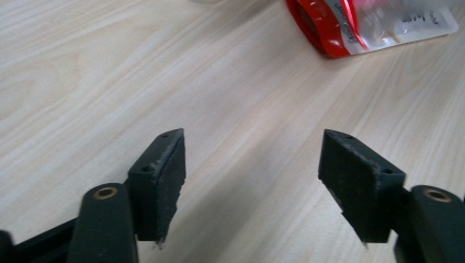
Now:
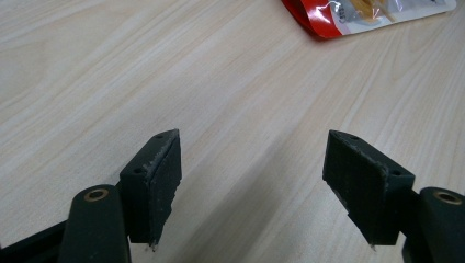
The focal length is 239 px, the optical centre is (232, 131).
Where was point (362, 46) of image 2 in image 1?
[368, 65]
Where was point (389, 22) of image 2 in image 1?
[394, 43]
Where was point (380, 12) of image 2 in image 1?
[385, 34]
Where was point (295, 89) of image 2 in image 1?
[306, 104]
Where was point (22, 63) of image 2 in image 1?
[58, 72]
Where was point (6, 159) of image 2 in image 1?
[45, 161]
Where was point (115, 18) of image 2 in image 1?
[141, 32]
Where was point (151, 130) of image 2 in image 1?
hidden
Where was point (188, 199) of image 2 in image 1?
[207, 204]
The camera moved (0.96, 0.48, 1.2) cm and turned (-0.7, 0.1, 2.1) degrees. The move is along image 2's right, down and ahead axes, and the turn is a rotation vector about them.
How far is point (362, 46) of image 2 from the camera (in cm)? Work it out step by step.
Same point in image 1: (368, 65)
Lens distortion: small
Without the rotation = (368, 65) rotated by (0.7, -0.1, -2.1) degrees = (365, 57)
Parallax in y = 57 - 46 = 11 px
Pixels from centre = 57 - 131 = -74 px
Depth = (focal length * move down - pixels from centre * move ahead) / parallax = (239 * 0.48 - (-74) * 1.2) / 11 = (114.72 - (-88.8)) / 11 = 203.52 / 11 = 18.5 cm
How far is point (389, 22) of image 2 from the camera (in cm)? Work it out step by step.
Same point in image 1: (394, 43)
Lens distortion: small
Without the rotation = (394, 43) rotated by (0.7, -0.1, -2.1) degrees = (391, 34)
Parallax in y = 34 - 22 = 12 px
Pixels from centre = 34 - 131 = -97 px
Depth = (focal length * move down - pixels from centre * move ahead) / parallax = (239 * 0.48 - (-97) * 1.2) / 12 = (114.72 - (-116.4)) / 12 = 231.12 / 12 = 19.3 cm
